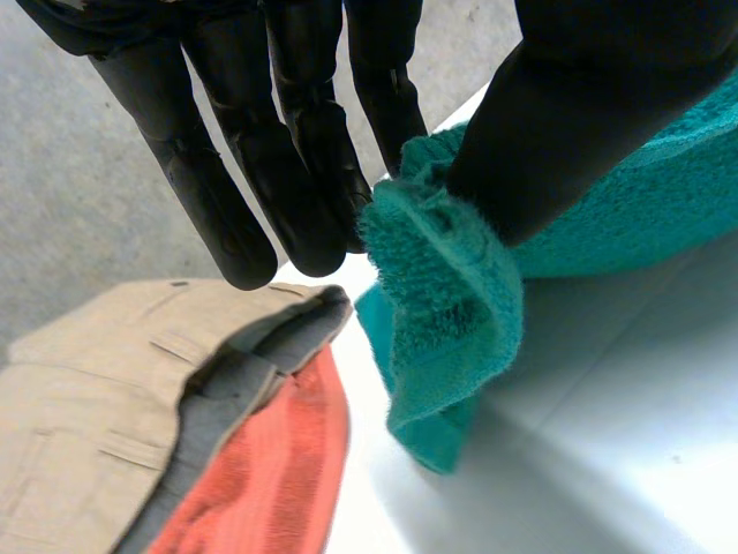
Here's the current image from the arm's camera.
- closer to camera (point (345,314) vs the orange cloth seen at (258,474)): The orange cloth seen at (258,474)
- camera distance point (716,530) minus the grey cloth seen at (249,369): -19 centimetres
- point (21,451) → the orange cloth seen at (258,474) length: 18 centimetres
